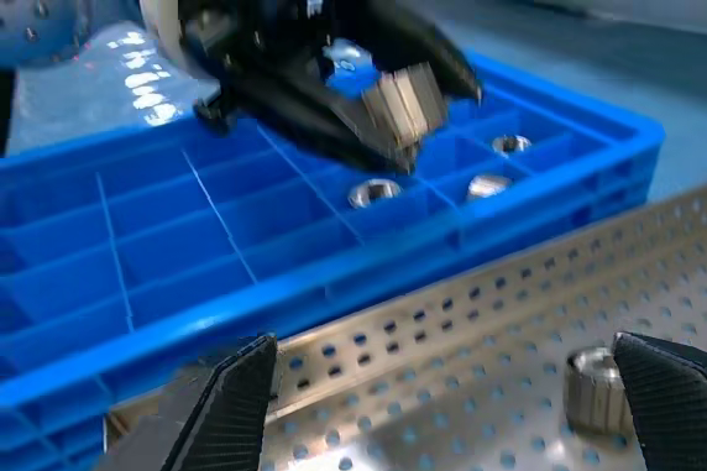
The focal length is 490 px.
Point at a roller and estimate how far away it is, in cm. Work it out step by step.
Position in the image: (593, 387)
Endpoints: (584, 347), (602, 435)
Apparent size = sqrt((602 - 584)^2 + (435 - 347)^2) = 90 px
Real size: about 3.7 cm
Depth = focal length * real size / apparent size = 490 * 3.7 / 90 = 20.1 cm
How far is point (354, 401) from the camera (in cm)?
22.0
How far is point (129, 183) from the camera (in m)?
0.35
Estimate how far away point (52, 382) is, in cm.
16.4
